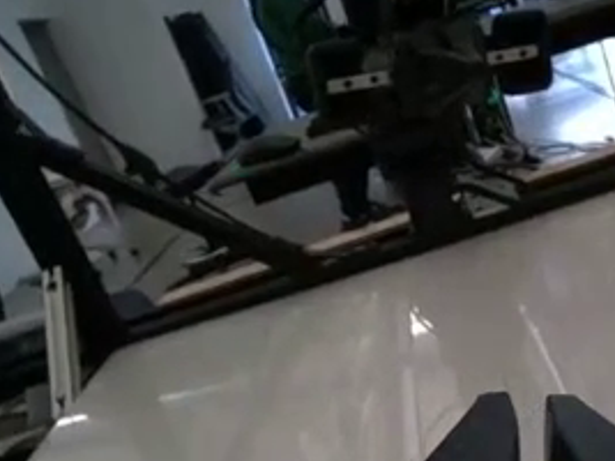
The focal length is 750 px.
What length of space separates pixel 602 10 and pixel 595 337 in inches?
33.79

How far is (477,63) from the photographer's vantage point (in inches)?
20.33

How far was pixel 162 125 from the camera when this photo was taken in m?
5.711

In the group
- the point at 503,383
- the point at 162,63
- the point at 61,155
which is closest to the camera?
the point at 503,383

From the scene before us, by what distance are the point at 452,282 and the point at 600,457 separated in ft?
1.856

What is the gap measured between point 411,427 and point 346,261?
0.334m

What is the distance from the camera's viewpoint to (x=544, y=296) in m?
0.539

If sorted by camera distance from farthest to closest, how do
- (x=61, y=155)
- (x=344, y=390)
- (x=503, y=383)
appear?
1. (x=61, y=155)
2. (x=344, y=390)
3. (x=503, y=383)

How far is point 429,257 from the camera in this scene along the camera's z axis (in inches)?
28.61

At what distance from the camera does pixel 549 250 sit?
61.9cm

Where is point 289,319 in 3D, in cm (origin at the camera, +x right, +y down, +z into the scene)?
(-1.5, 8.3, 71.2)

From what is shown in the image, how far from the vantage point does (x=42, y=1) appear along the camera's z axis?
565.7cm

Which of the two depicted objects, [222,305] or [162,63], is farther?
[162,63]

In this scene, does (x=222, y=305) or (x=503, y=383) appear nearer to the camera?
(x=503, y=383)

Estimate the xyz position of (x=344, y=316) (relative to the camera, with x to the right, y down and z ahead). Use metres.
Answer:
(0.033, 0.076, 0.664)

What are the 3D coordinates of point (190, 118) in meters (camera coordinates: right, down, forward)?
(-0.797, -0.778, 5.692)

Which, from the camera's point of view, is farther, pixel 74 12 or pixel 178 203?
pixel 74 12

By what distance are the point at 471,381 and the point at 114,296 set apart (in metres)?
0.481

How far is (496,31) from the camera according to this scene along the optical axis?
57.1cm

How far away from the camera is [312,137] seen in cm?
133.4

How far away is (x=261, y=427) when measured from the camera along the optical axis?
0.520 meters

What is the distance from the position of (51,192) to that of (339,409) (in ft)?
1.322

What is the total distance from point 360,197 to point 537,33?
0.691 meters
